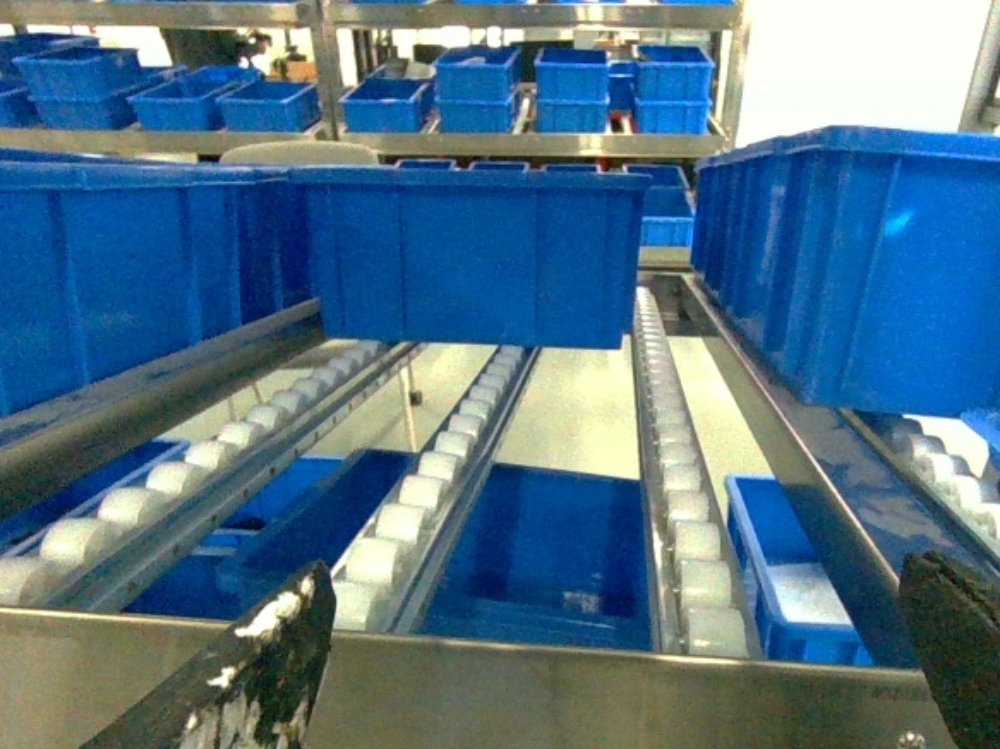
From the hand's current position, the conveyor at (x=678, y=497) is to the right.
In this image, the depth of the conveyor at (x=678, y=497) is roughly 37.8 cm.
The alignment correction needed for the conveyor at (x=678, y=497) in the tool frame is 5.2 cm right and 15.5 cm down.
